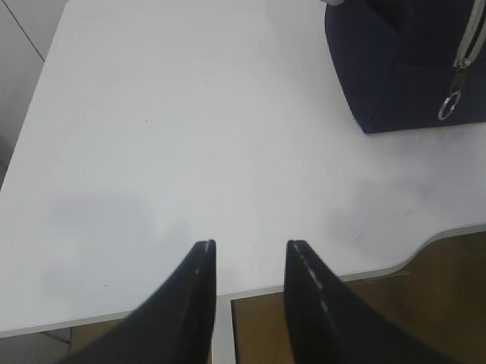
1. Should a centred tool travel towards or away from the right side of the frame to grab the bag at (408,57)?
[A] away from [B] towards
B
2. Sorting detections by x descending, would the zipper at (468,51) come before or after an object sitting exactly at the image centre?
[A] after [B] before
B
